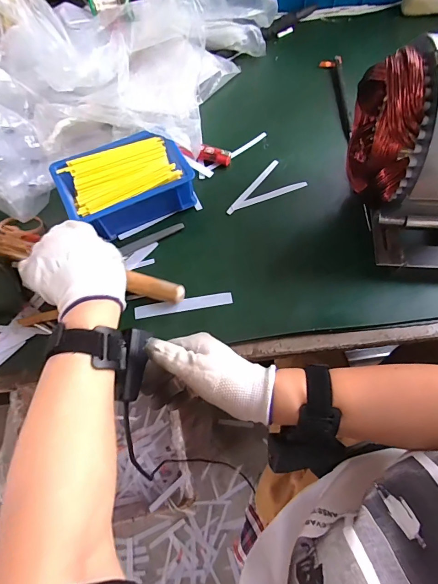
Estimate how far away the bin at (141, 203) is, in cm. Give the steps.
Edge pixels: (68, 217), (193, 169)
Physical size: about 16.2 cm
Size in pixels = sqrt((193 - 68)^2 + (217 - 169)^2) = 134 px
Focal length: about 340 px
Distance = focal length * physical size / size in pixels = 340 * 16.2 / 134 = 41.1 cm
